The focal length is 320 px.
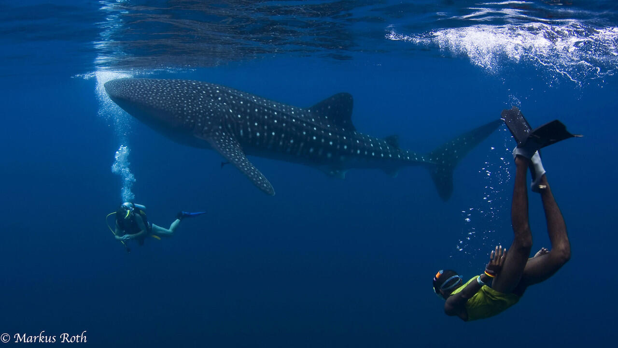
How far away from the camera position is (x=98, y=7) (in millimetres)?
10711

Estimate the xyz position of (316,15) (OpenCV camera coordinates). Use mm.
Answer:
(299, -6314, 12969)

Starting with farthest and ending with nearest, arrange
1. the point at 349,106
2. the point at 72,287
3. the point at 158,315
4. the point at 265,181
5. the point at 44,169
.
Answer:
the point at 44,169 > the point at 72,287 > the point at 158,315 > the point at 349,106 > the point at 265,181

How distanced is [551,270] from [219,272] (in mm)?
13715

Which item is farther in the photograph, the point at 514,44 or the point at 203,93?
the point at 514,44

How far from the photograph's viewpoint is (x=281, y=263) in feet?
51.2

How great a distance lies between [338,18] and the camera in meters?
13.4

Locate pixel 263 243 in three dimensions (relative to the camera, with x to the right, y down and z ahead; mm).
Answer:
(-2373, 3628, 16891)

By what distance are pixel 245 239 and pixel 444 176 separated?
35.7 feet

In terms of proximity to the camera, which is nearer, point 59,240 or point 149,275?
point 149,275

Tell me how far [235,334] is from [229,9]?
11848 mm

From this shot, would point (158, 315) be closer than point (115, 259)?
Yes

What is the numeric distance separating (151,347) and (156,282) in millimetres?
3475

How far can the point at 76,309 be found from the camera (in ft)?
45.0

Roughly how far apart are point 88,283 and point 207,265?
5.65 metres

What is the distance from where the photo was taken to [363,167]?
10336 mm

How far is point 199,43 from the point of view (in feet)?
59.0

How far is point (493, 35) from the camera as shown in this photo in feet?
52.1

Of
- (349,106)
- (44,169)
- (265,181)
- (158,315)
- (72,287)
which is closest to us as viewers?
(265,181)

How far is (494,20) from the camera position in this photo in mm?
13344

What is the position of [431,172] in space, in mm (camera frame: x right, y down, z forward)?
(3996, -55, 10562)

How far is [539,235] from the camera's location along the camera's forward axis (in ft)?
65.5

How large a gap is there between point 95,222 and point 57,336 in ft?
29.7
